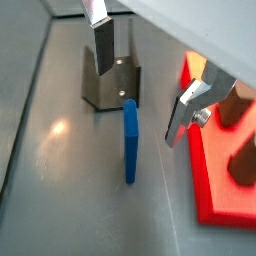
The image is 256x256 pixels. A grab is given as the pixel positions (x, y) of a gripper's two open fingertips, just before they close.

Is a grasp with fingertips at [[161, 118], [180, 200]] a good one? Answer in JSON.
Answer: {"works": false, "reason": "misses"}

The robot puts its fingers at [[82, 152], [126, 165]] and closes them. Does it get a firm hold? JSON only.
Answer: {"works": false, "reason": "finger_hits_object"}

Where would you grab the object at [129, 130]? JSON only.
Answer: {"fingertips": [[115, 138], [145, 136]]}

